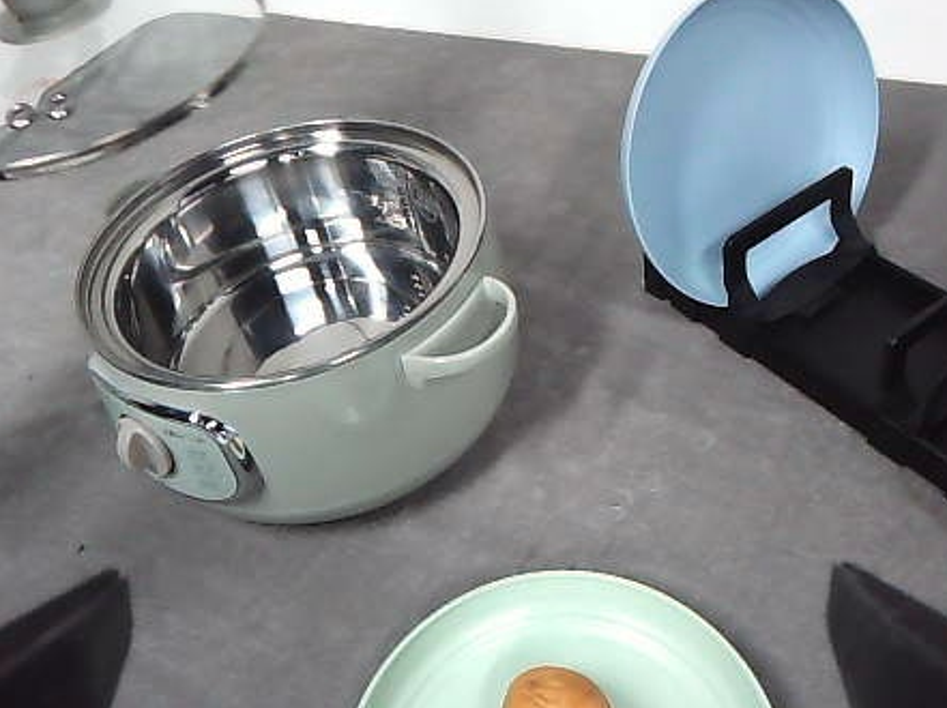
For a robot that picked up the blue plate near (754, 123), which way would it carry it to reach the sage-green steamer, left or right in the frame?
Left.
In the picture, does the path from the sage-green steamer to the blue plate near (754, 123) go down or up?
Up.
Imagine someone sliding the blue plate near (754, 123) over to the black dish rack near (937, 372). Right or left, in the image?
Right.
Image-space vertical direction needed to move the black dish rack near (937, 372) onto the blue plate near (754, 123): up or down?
Up.
